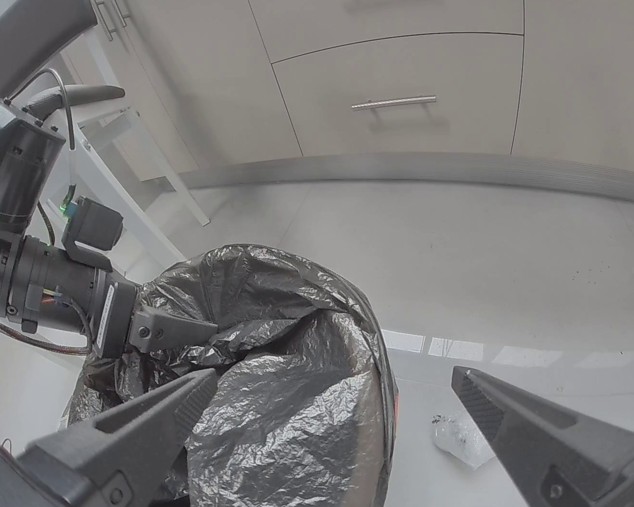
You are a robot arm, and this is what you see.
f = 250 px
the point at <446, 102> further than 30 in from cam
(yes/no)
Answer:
no
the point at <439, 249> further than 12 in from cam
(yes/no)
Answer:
yes
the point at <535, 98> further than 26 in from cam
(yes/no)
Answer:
no
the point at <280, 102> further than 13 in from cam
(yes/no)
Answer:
yes
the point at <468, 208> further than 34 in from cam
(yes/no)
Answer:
no
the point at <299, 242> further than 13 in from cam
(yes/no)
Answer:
yes
